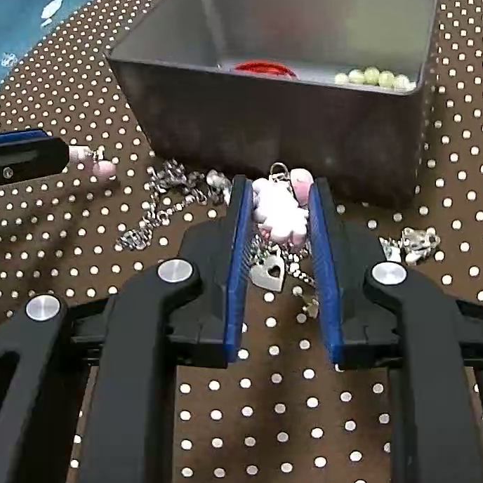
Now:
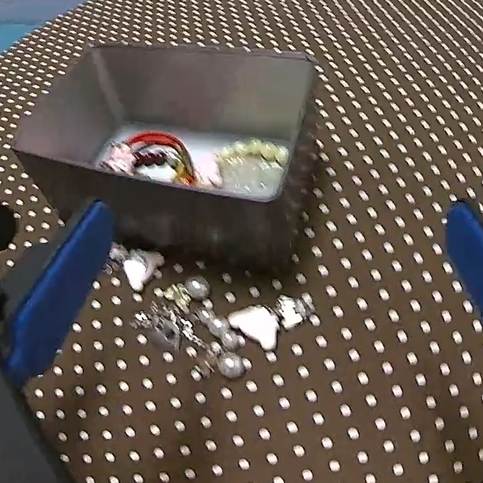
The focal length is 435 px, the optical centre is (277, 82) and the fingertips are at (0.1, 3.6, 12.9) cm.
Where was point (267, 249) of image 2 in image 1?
[389, 175]
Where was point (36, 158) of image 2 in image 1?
[137, 67]
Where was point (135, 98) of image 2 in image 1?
[240, 28]
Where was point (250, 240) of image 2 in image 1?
[369, 164]
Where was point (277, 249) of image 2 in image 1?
[405, 172]
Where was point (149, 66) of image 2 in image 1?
out of view
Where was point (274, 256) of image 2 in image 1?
[396, 184]
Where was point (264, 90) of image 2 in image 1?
[384, 11]
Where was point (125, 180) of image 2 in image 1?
[238, 80]
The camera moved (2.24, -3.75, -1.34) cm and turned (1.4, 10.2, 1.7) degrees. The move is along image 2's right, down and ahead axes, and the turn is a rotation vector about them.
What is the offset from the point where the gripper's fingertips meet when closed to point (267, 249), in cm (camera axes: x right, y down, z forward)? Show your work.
Match in image 1: (389, 175)
Lens distortion: too large to triangulate
Depth ≈ 18.6 cm
Right of the camera ≈ -0.5 cm
Down from the camera ≈ 7.5 cm
From the fingertips = (right, down, depth) - fingertips = (-0.5, 7.5, 18.6) - (0.1, 3.6, 12.9) = (-0.6, 3.9, 5.7) cm
Is that point where the fingertips would close? no
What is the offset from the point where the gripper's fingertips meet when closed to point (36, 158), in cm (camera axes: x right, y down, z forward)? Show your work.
Match in image 1: (137, 67)
Lens distortion: too large to triangulate
Depth ≈ 18.9 cm
Right of the camera ≈ -12.0 cm
Down from the camera ≈ 3.8 cm
From the fingertips = (right, down, depth) - fingertips = (-12.0, 3.8, 18.9) - (0.1, 3.6, 12.9) = (-12.1, 0.2, 6.0) cm
Is that point where the fingertips would close? no
